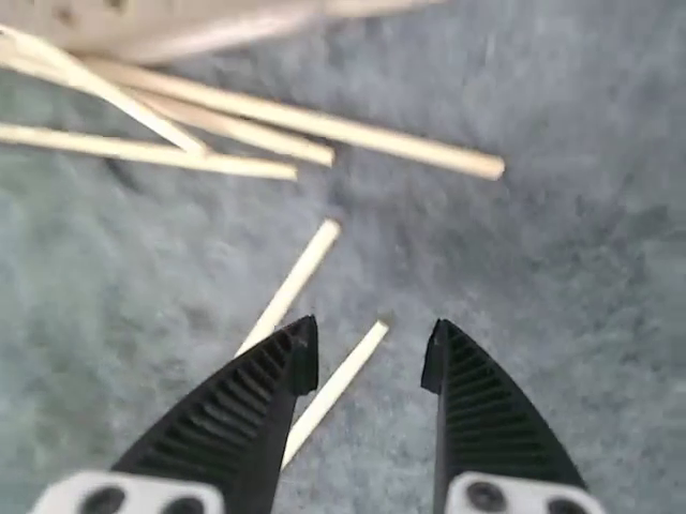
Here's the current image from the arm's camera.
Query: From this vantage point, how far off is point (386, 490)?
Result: It's about 15.5 cm away.
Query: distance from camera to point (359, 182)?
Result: Estimated at 15.1 cm.
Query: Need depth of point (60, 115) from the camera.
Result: It's about 17.1 cm away.
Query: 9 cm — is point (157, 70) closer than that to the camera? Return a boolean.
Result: false
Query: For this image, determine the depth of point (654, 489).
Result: I'd estimate 14.0 cm.
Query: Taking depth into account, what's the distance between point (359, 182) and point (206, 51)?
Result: That's roughly 6.6 cm.
